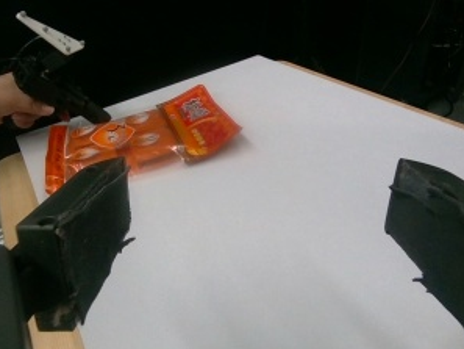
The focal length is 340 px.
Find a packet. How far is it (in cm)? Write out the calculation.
Position in the image: (182, 130)
Edges: (45, 165), (227, 114)
Size in pixels = √((227 − 45)² + (165 − 114)²) = 189 px
Real size ≈ 25.6 cm
Distance = focal length × real size ÷ size in pixels = 340 × 25.6 ÷ 189 = 46.1 cm
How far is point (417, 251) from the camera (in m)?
0.086
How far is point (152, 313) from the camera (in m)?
0.278
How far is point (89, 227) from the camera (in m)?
0.075
